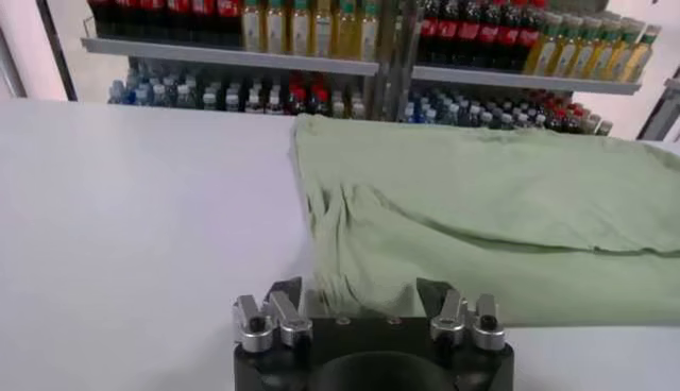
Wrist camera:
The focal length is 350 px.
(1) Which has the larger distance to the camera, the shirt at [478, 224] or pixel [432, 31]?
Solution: pixel [432, 31]
